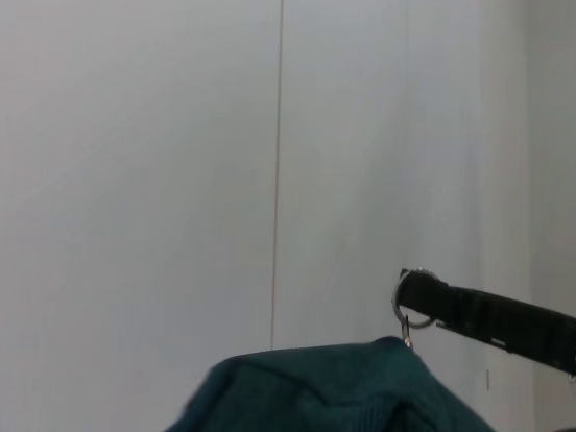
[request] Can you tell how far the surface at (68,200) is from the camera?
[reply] ~19 inches
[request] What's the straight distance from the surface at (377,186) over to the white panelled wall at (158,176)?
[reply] ~17 inches
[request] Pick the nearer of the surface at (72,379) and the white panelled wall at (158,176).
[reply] the surface at (72,379)
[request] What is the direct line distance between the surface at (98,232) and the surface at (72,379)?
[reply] ~5 inches
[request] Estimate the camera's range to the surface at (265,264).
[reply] ~27 inches
